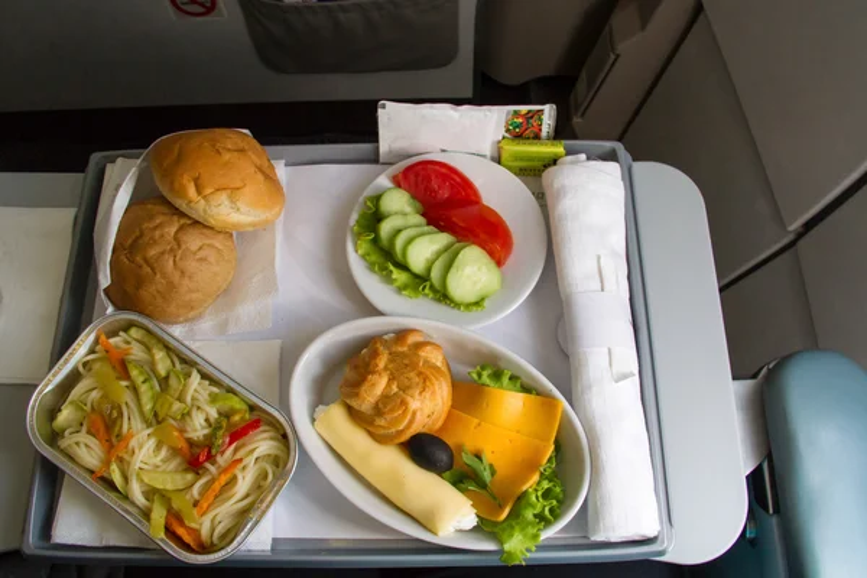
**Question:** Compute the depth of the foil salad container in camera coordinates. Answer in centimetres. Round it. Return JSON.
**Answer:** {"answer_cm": 48}

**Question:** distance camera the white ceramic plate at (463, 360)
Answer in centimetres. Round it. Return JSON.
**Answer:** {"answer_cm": 54}

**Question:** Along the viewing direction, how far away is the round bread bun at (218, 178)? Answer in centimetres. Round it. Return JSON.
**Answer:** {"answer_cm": 52}

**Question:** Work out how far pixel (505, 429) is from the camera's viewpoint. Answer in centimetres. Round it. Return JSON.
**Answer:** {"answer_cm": 51}

